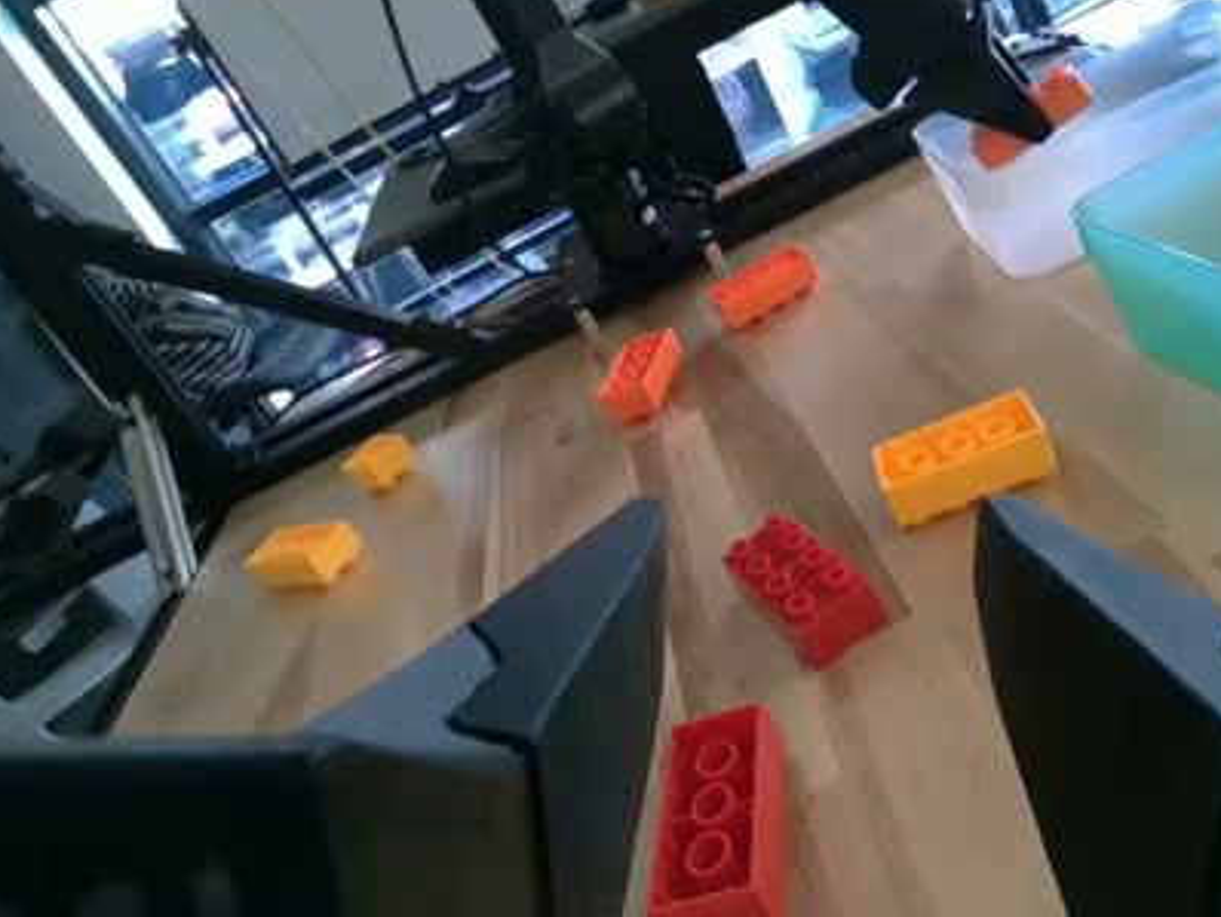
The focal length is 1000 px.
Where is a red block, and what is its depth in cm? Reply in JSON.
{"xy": [805, 590], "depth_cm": 35.2}
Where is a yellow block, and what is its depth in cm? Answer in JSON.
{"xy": [961, 458], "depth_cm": 37.2}
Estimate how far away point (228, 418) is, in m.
0.777
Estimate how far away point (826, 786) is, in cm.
29.9
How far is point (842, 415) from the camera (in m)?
0.482
